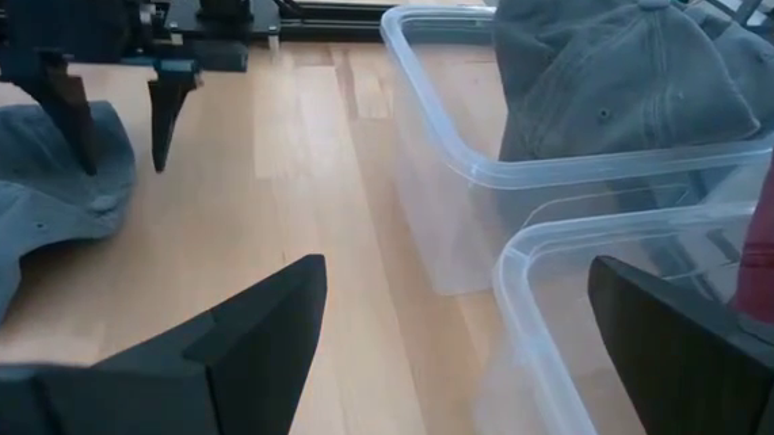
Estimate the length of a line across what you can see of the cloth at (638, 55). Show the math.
Actual size ≈ 17.4 cm
Edge pixels: (499, 64), (772, 48)
Size in the image = √((772 − 499)² + (64 − 48)²) = 273 px
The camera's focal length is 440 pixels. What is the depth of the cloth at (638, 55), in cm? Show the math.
Distance = focal length × actual size ÷ size in the image = 440 × 17.4 ÷ 273 = 28.0 cm
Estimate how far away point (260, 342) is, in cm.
6.9
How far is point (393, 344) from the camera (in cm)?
30.2
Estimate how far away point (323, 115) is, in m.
0.473
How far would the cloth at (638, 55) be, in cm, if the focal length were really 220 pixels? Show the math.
Distance = focal length × actual size ÷ size in the image = 220 × 17.4 ÷ 273 = 14.0 cm
